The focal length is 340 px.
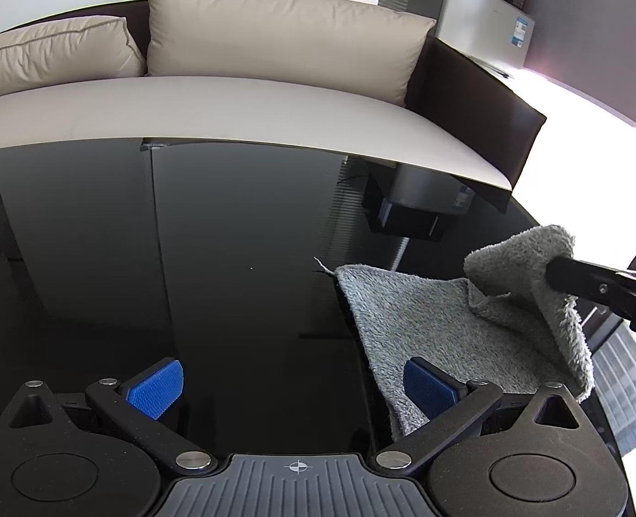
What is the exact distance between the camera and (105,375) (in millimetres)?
162

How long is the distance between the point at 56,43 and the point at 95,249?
3.350 ft

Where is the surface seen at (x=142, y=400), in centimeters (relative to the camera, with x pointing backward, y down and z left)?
(-9.6, 4.7, 5.8)

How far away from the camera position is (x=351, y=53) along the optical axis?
96.3 centimetres

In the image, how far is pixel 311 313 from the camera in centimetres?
23.1

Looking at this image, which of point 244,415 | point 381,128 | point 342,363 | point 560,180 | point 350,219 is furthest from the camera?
point 560,180

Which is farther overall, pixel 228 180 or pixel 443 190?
pixel 443 190

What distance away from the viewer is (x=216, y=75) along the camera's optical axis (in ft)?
3.14

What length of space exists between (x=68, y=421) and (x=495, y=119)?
1.01 meters

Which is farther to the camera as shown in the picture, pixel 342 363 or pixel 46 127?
pixel 46 127

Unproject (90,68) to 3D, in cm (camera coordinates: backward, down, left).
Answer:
(-77.2, -61.4, 69.5)

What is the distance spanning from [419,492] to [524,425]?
0.118 feet

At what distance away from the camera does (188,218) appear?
28.8cm

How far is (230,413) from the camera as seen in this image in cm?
16.4

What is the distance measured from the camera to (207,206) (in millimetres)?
306

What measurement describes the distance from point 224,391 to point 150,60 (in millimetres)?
1194

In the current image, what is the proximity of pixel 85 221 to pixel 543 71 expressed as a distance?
165.1 centimetres

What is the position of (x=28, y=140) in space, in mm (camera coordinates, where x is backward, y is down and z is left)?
(-421, -226, 512)

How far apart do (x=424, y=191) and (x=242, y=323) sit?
1.007 ft

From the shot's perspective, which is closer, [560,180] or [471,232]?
[471,232]

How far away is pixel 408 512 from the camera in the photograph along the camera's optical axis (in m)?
0.04

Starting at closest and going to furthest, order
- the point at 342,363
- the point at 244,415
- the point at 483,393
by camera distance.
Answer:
1. the point at 483,393
2. the point at 244,415
3. the point at 342,363

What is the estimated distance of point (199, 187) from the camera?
1.088ft
